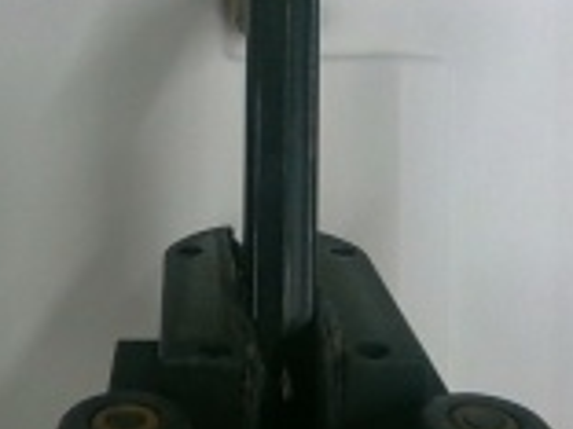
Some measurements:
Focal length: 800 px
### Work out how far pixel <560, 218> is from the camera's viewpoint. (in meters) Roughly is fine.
Around 0.18 meters.

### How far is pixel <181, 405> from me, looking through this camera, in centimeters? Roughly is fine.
Pixel <181, 405> sits about 8 centimeters away.

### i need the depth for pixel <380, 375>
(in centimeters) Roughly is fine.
It's about 8 centimeters away.

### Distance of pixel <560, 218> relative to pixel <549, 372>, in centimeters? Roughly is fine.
I get 3 centimeters.

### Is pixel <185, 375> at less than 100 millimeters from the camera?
yes

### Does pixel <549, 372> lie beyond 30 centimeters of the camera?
no

